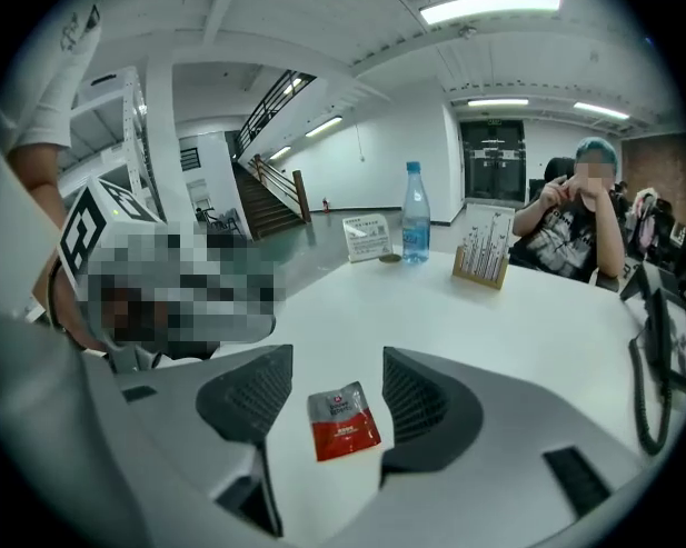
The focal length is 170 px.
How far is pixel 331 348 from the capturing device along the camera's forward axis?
22.6 cm

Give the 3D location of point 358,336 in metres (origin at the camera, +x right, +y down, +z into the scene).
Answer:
(0.023, 0.091, 0.237)

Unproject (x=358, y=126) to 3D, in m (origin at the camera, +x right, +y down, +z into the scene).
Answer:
(0.377, -3.364, 3.053)

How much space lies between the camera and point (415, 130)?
8.019 feet

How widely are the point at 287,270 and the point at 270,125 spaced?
13.138 ft

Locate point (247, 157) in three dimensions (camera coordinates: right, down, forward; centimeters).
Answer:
(-330.6, -403.4, 458.8)

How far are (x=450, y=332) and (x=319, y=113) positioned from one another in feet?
15.53

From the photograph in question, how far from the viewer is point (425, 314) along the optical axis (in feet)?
0.81

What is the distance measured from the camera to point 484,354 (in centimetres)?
16.5

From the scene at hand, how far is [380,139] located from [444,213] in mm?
2062

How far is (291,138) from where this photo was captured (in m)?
4.07

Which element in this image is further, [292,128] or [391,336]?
[292,128]

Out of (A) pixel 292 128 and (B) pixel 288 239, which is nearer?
(B) pixel 288 239

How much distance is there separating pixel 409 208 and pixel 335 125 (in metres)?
4.71

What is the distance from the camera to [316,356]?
0.22 metres

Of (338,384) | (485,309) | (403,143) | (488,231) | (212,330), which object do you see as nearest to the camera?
(212,330)

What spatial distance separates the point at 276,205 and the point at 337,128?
2557 millimetres

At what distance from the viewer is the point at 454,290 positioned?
278 millimetres

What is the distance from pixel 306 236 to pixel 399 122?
295.5cm

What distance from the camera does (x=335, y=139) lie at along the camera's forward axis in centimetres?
359.1

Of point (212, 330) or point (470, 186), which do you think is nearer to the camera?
point (212, 330)

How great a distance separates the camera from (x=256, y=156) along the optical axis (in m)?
4.34

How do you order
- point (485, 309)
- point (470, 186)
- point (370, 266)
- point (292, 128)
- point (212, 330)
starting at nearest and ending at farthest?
1. point (212, 330)
2. point (485, 309)
3. point (370, 266)
4. point (292, 128)
5. point (470, 186)
